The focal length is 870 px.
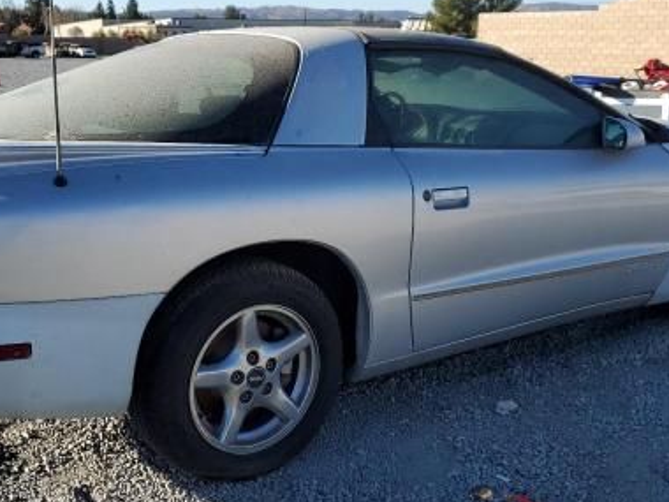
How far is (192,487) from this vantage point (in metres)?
2.80

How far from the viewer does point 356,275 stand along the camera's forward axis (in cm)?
297

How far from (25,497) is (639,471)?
6.63ft

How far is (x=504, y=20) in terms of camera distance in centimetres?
4178

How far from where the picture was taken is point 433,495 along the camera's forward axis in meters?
2.83

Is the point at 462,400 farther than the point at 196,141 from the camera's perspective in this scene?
Yes

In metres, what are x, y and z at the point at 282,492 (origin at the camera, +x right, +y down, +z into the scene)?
(-0.17, 0.77, 2.81)

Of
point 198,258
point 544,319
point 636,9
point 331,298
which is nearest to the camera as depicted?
point 198,258

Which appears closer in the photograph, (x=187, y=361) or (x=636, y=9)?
(x=187, y=361)

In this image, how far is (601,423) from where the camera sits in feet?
11.1

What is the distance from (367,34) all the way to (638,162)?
4.56ft

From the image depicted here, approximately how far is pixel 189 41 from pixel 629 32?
1316 inches

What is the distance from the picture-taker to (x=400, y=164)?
3.05m

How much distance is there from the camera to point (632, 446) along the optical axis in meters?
3.21

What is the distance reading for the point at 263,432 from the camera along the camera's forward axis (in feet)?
9.46

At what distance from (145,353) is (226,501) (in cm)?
55

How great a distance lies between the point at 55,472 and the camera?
111 inches

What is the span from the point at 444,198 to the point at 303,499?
1.14m

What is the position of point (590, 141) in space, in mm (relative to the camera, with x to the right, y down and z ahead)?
(1081, -463, 3753)

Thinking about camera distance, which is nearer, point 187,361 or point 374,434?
point 187,361

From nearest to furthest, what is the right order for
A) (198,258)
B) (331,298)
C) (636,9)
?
(198,258)
(331,298)
(636,9)

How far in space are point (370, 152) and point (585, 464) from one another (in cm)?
130

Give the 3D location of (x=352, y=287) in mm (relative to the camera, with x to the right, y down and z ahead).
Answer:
(63, 128, 3053)
